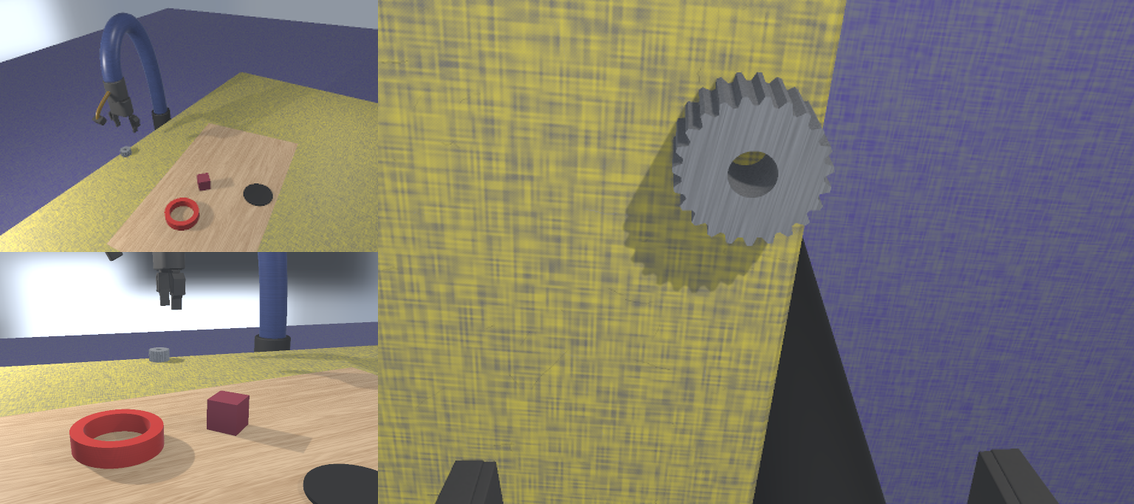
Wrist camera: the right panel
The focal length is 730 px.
Camera distance of the gear seen at <762, 182>? Use a full sentence.
Answer:
The picture puts the gear seen at <762, 182> at a depth of 8.2in.
Looking down from my wrist, is the gear seen at <762, 182> off to my left? True or false?
Answer:
False.
